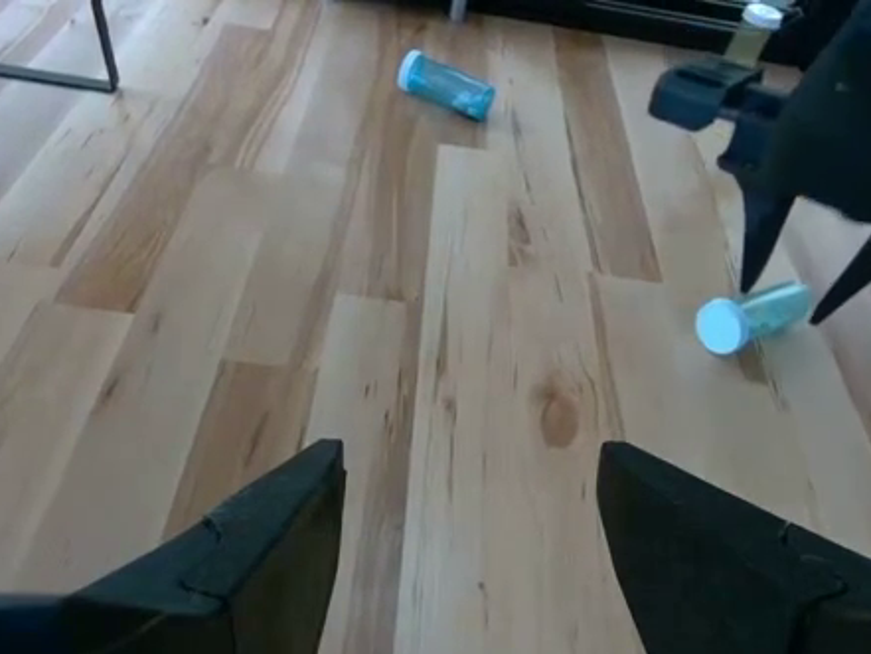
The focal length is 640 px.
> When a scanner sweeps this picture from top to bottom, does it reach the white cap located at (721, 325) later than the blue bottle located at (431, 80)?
yes
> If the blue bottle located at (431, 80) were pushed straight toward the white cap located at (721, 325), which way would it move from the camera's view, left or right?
right
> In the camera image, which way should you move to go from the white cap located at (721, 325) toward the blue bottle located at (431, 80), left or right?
left
